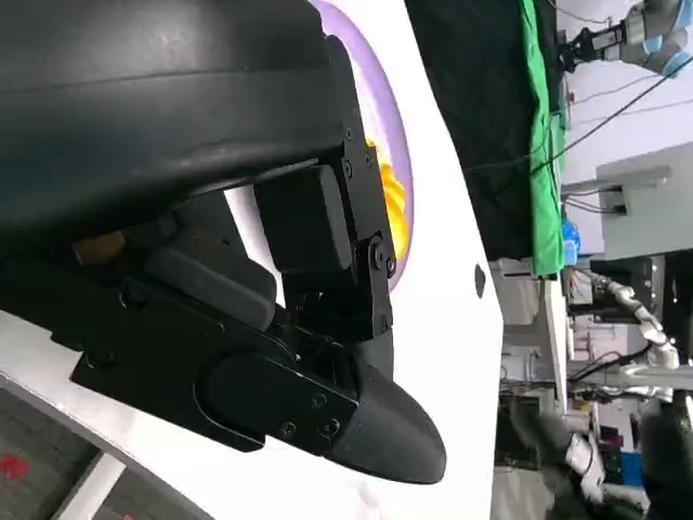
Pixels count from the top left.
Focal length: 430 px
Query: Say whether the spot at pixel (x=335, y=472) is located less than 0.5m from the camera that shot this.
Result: Yes
